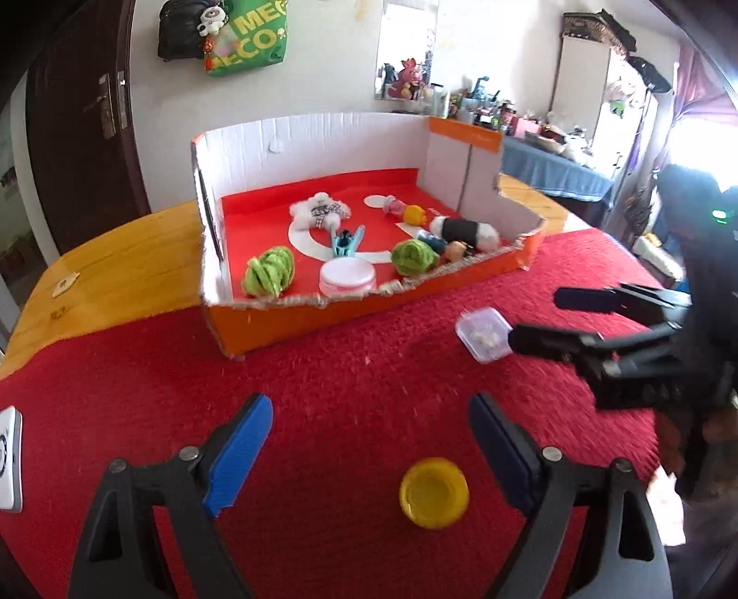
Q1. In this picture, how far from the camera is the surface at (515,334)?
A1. 13.7 cm.

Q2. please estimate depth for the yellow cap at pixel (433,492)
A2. 10.1 cm.

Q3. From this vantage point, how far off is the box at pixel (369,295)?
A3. 14.2 cm.

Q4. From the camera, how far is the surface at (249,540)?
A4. 9.0 cm.

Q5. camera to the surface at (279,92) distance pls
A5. 89.7 cm.

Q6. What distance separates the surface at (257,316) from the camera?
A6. 13.5 cm.

